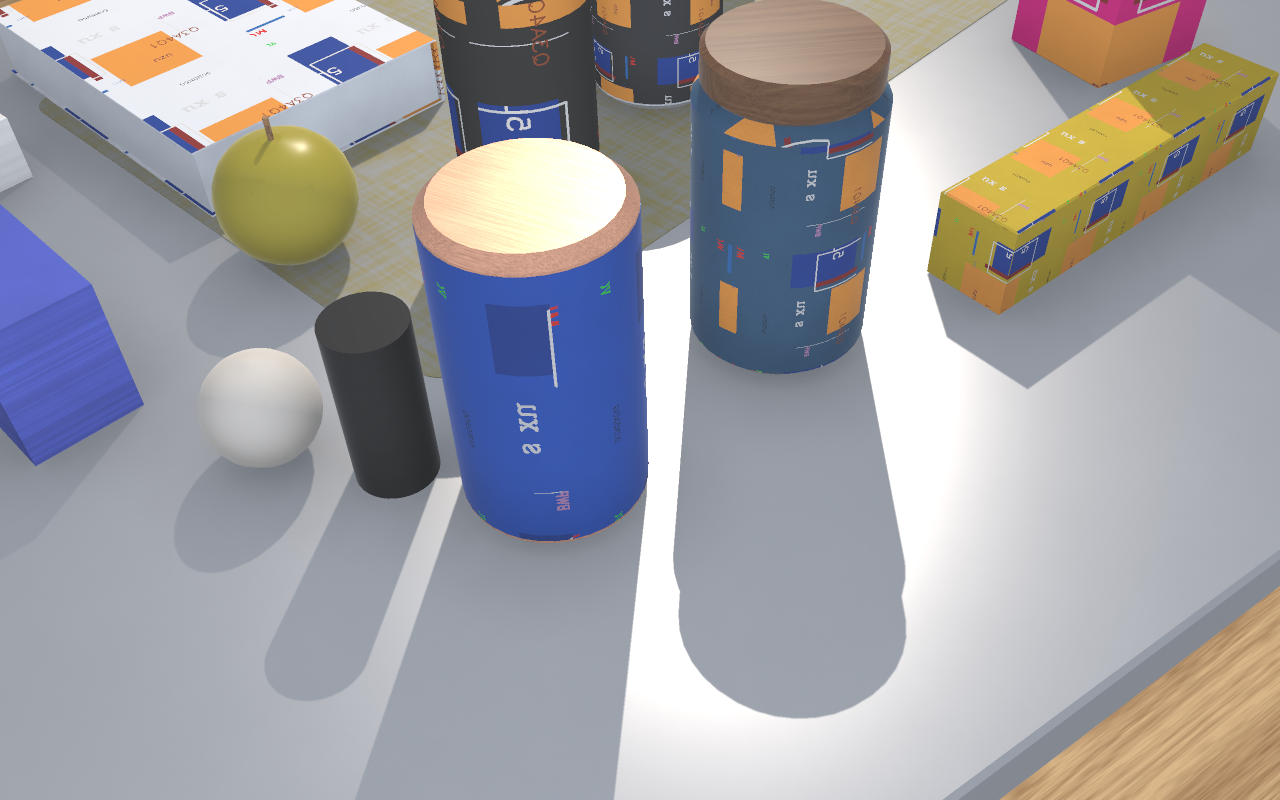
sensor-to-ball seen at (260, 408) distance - 16.1 inches
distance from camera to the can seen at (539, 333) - 13.4 inches
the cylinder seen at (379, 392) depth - 15.4 inches
